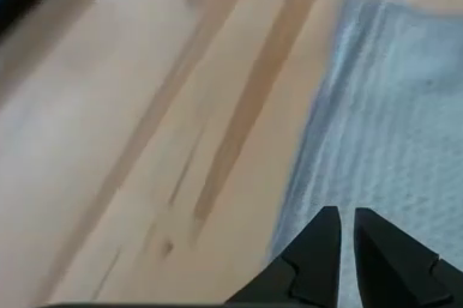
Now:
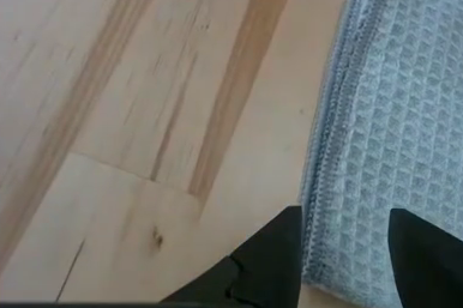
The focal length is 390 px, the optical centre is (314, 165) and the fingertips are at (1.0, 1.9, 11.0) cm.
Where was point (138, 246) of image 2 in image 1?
[155, 251]
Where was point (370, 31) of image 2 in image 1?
[336, 99]
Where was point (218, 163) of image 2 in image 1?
[216, 195]
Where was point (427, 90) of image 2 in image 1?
[385, 139]
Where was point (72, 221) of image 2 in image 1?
[114, 234]
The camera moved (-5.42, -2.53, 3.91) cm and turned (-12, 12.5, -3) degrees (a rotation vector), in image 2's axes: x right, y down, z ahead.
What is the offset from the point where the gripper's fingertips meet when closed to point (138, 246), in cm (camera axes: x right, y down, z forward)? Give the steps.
In image 1: (155, 251)
Lens distortion: small
Corrected for the turn = (155, 251) rotated by (12, -12.5, 3) degrees = (47, 161)
Disparity in x = 47 - 138 = -91 px
Pixels from centre = 47 - 314 = -267 px
Depth = (focal length * move right - pixels from centre * move ahead) / disparity = (390 * (-5.42) - (-267) * 3.91) / (-91) = (-2113.8 - (-1043.97)) / (-91) = -1069.83 / (-91) = 11.8 cm
Right of the camera = (x - centre x) * depth / focal length = (138 - 314) * 11.8 / 390 = -5.3 cm
Down from the camera = (y - centre y) * depth / focal length = (246 - 165) * 11.8 / 390 = 2.5 cm
From the fingertips = (right, down, depth) - fingertips = (-5.3, 2.5, 11.8) - (1.0, 1.9, 11.0) = (-6.3, 0.6, 0.8) cm
Between the fingers? no
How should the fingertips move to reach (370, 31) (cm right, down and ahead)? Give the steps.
In image 1: (336, 99)
Lens distortion: small
Corrected for the turn = (336, 99) rotated by (12, -12.5, 3) degrees = (255, 8)
Disparity in x = 255 - 370 = -115 px
Pixels from centre = 255 - 314 = -59 px
Depth = (focal length * move right - pixels from centre * move ahead) / disparity = (390 * (-5.42) - (-59) * 3.91) / (-115) = (-2113.8 - (-230.69)) / (-115) = -1883.11 / (-115) = 16.4 cm
Right of the camera = (x - centre x) * depth / focal length = (370 - 314) * 16.4 / 390 = 2.4 cm
Down from the camera = (y - centre y) * depth / focal length = (31 - 165) * 16.4 / 390 = -5.6 cm
From the fingertips = (right, down, depth) - fingertips = (2.4, -5.6, 16.4) - (1.0, 1.9, 11.0) = (1.4, -7.5, 5.4) cm
Between the fingers? no
